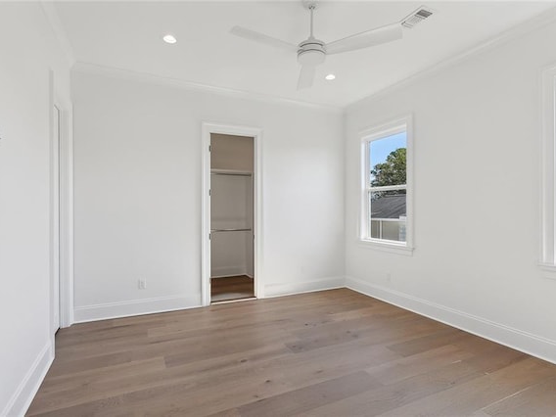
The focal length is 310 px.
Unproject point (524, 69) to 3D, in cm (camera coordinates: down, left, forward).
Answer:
(-120, -212, 270)

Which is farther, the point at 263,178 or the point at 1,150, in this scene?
the point at 263,178

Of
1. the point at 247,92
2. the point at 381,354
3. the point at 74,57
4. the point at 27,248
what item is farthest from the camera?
the point at 247,92

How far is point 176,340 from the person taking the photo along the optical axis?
3.01 m

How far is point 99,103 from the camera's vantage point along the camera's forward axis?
11.6ft

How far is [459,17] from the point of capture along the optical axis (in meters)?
2.57

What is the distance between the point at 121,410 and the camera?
1.95 m

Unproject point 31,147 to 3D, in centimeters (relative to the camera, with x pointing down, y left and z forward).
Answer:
(-41, 167, 214)

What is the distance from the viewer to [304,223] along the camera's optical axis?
4.71 m

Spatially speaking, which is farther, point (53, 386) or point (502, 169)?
point (502, 169)

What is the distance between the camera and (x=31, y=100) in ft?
7.08

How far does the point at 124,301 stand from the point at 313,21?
11.5 feet

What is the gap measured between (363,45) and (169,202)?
2.72m

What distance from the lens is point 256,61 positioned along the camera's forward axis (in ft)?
11.0

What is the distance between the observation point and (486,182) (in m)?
3.01

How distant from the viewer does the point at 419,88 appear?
146 inches

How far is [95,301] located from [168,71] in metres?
2.70

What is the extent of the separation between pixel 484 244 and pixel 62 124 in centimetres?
440

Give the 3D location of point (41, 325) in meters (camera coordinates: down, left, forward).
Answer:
(0.86, 1.75, 2.34)

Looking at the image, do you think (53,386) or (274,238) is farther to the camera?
(274,238)

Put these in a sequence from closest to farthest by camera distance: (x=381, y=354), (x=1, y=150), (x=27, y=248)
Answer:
(x=1, y=150), (x=27, y=248), (x=381, y=354)

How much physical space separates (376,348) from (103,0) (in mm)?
3576

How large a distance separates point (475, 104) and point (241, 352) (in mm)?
3235
